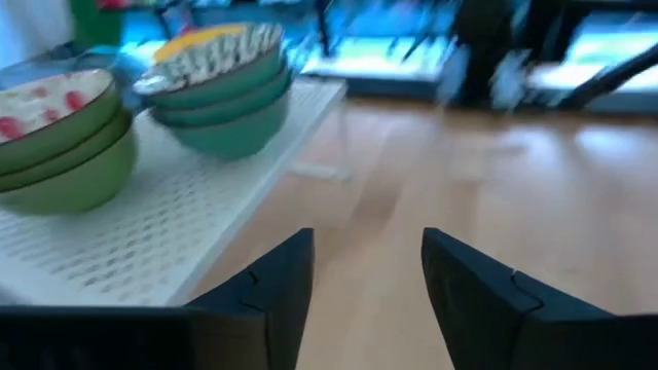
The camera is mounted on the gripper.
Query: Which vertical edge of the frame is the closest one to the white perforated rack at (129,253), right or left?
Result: left
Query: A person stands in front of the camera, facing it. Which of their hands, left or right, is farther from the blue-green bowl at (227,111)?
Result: left
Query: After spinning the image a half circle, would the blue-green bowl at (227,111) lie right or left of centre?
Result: right
